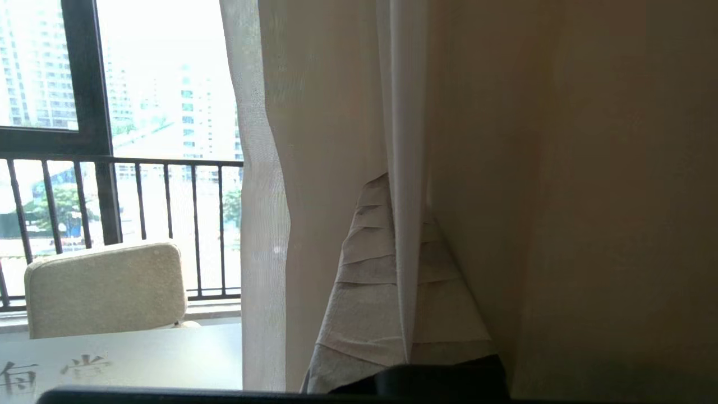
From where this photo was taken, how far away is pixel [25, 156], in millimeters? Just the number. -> 1579
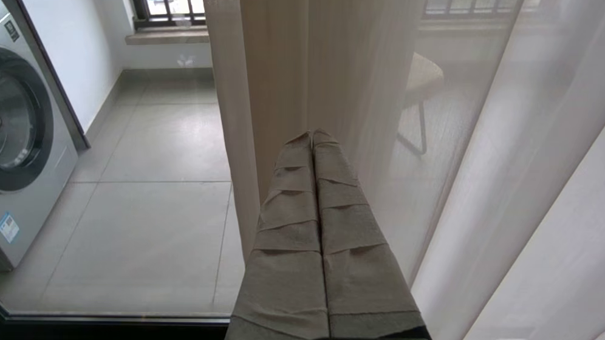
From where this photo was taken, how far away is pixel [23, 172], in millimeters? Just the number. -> 1299
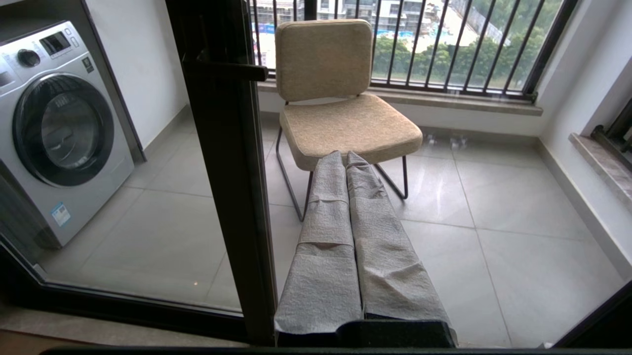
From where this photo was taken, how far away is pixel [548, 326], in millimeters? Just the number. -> 1222
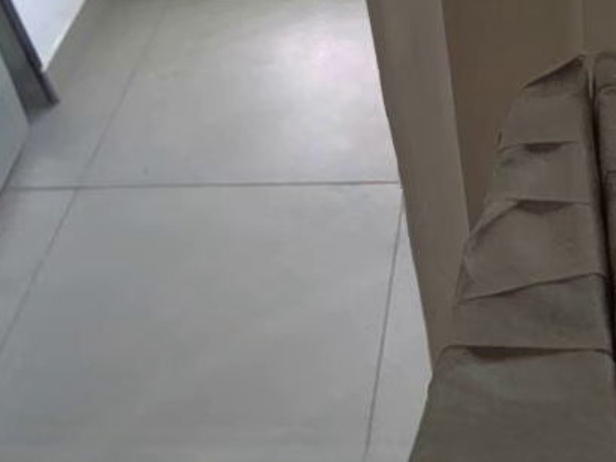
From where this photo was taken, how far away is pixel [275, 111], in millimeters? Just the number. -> 1828
